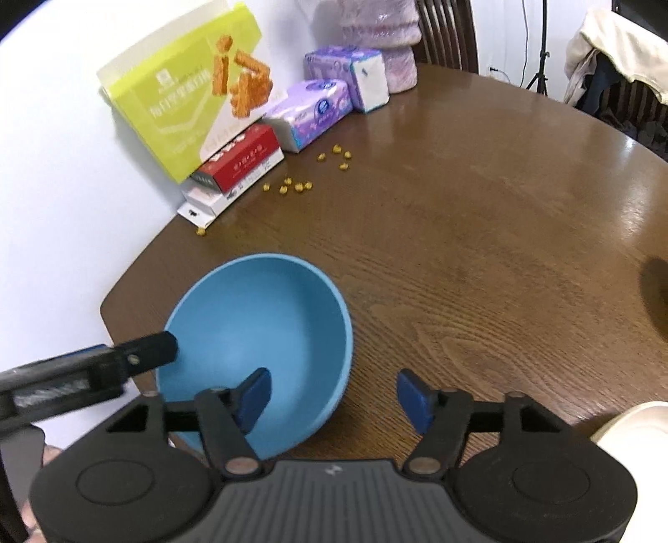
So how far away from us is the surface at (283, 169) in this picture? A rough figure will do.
Around 16 inches.
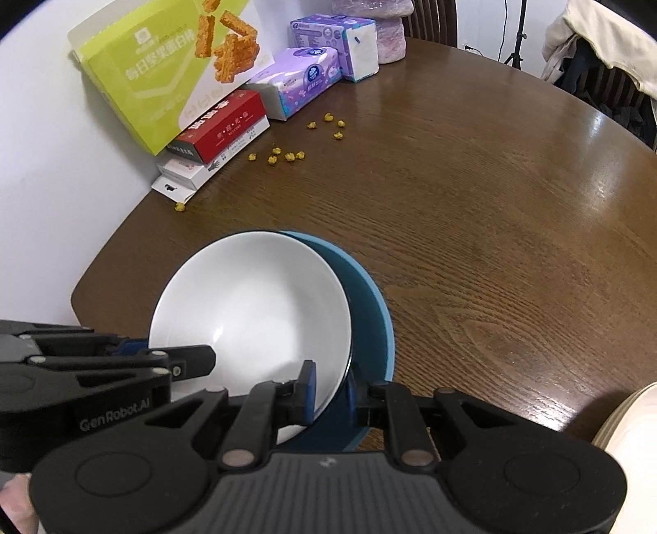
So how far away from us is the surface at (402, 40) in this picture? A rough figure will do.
Around 15 inches.
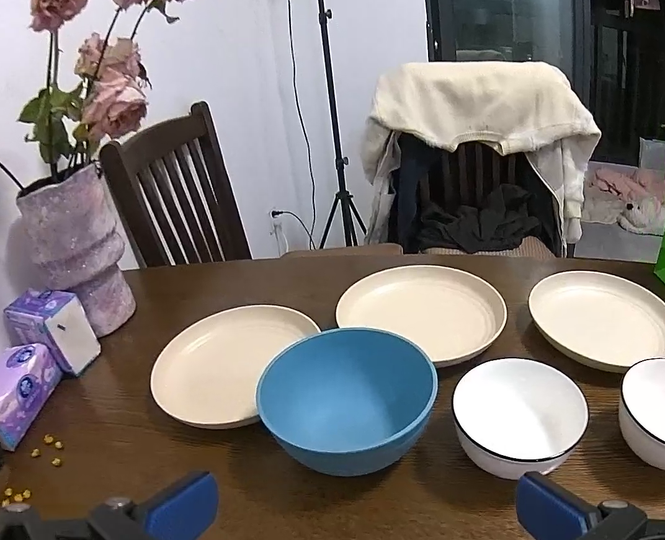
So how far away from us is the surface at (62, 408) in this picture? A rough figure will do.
Around 20 inches.
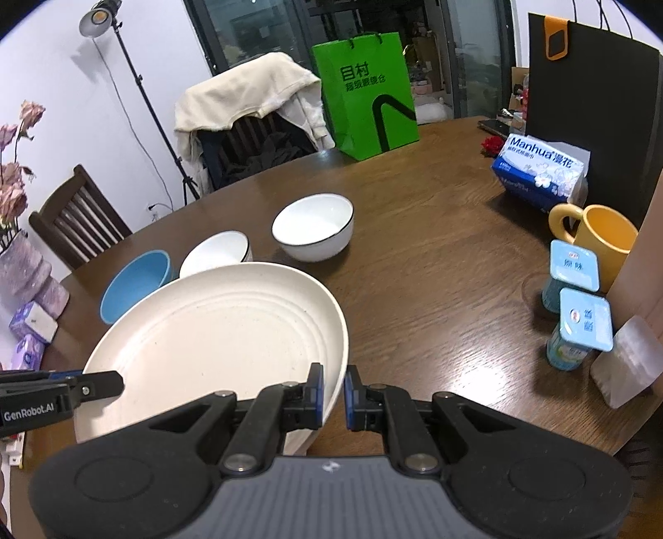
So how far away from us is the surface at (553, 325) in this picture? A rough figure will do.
Around 11 inches.
